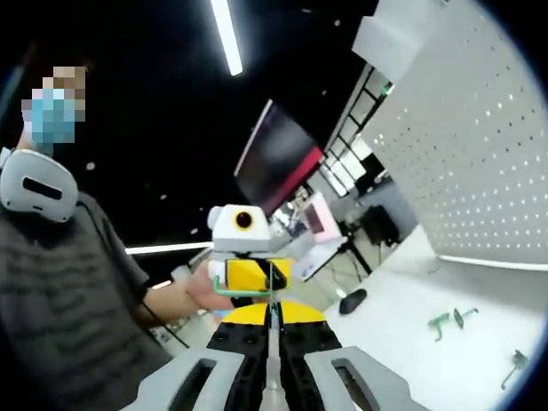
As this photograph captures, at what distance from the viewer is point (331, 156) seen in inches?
216.13

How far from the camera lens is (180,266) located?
551.5 centimetres

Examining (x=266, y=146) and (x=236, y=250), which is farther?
(x=266, y=146)

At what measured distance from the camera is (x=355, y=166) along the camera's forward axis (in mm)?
4943

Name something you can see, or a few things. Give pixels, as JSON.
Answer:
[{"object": "thin green-and-metal hook assembly", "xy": [243, 294]}]

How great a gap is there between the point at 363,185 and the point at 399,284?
101.36 inches

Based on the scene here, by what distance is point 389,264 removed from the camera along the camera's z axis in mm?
518

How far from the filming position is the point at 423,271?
34.4 cm

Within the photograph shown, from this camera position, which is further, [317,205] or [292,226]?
[292,226]

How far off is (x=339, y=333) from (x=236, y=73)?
82.69 inches

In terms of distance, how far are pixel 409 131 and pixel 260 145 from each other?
2.259 feet

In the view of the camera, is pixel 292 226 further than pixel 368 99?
Yes

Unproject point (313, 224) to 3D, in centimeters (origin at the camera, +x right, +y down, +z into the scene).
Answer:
(21.7, 10.3, 102.7)

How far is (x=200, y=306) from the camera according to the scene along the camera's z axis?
25.6cm

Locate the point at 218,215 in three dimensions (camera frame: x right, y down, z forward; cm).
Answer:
(-7.8, 1.3, 25.8)

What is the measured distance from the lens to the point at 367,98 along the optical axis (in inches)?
127.23

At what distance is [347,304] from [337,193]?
17.330 feet

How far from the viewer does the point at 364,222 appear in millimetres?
2507
